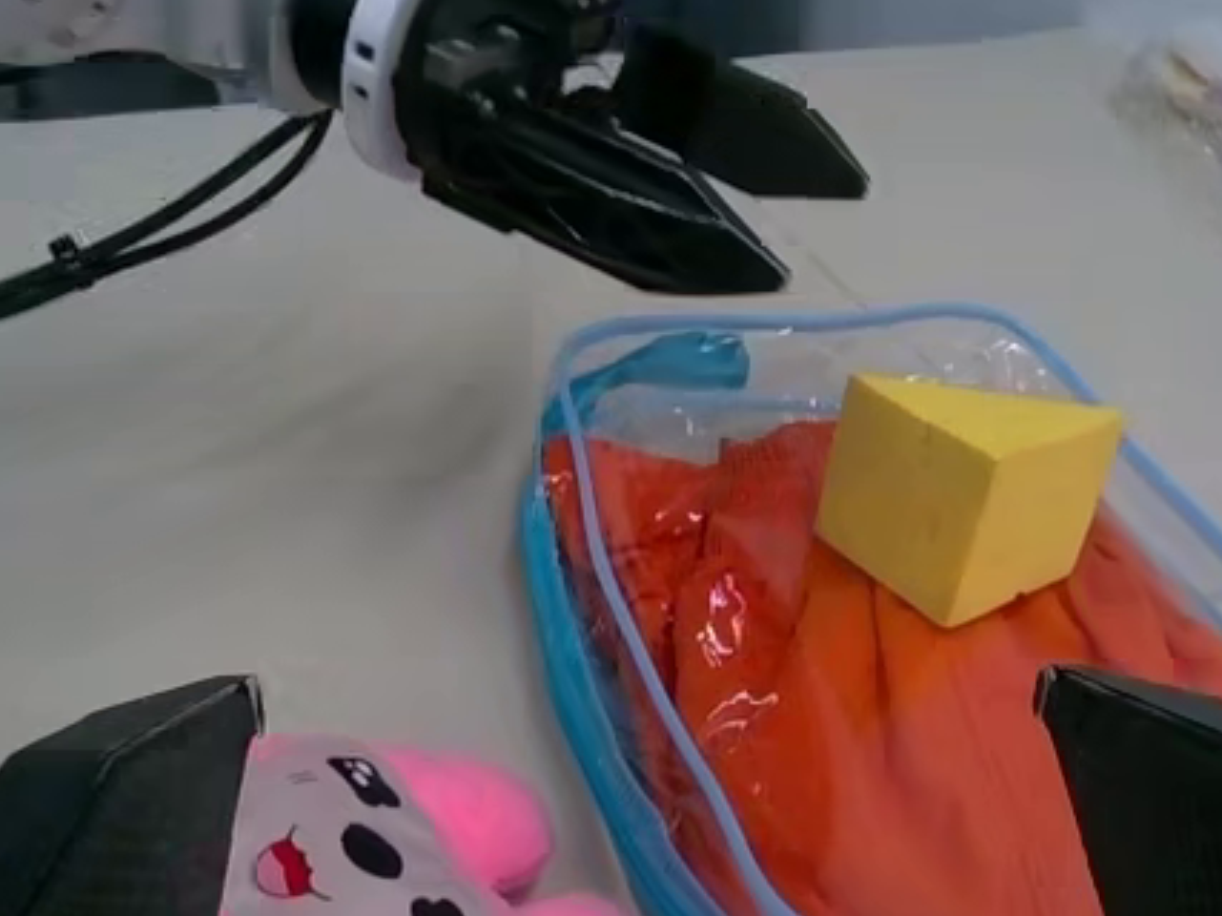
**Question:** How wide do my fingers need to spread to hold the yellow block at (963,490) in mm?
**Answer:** about 69 mm

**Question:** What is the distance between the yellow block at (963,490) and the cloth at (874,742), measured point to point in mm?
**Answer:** about 63 mm

